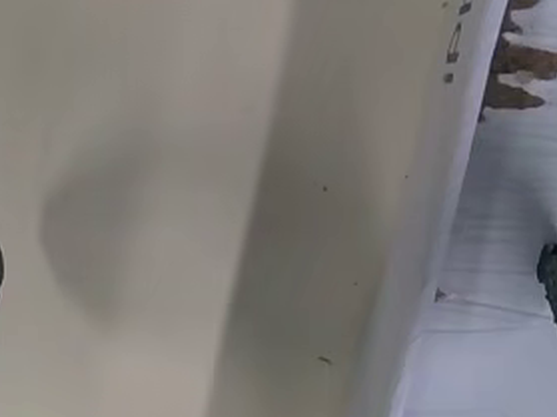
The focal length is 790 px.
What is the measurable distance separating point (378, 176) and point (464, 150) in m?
0.022

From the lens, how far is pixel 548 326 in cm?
11.3

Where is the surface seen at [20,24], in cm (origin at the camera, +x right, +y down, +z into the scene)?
(-3.7, -2.7, 11.1)

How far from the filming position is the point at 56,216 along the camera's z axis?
0.116 m

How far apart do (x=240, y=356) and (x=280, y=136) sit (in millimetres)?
34

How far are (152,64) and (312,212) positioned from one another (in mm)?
32

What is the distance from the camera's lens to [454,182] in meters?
0.096

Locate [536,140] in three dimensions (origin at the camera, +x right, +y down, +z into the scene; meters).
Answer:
(0.034, -0.009, 0.109)

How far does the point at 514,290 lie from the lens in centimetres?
11.2

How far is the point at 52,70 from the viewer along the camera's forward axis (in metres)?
0.113

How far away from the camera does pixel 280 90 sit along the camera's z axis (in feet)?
0.377

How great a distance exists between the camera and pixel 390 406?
93 millimetres

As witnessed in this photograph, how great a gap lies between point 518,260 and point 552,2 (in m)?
0.034

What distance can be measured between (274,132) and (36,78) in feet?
0.117

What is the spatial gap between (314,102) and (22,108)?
0.043 meters

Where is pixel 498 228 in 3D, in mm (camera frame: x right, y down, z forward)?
(30, 3, 110)

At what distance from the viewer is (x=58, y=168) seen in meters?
0.115

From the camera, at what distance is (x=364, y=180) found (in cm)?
11.6
